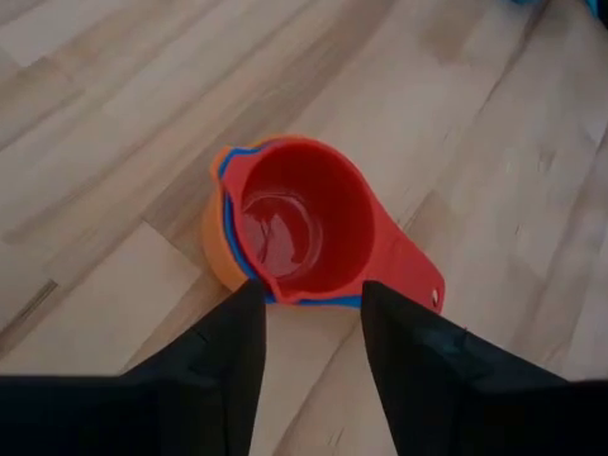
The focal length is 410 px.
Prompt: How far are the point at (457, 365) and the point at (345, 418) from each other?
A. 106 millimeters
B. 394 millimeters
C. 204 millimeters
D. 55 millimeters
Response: C

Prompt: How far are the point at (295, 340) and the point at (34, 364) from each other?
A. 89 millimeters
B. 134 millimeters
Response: B

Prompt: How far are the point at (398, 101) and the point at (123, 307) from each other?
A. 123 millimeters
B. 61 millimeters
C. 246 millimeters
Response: C

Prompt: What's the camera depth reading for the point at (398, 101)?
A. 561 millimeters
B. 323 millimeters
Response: B

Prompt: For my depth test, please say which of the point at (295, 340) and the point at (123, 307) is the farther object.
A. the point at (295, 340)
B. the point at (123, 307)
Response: A

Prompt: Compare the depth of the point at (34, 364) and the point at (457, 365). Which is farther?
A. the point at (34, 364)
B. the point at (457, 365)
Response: A

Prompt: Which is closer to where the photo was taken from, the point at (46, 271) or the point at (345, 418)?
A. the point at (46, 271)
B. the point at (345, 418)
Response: A

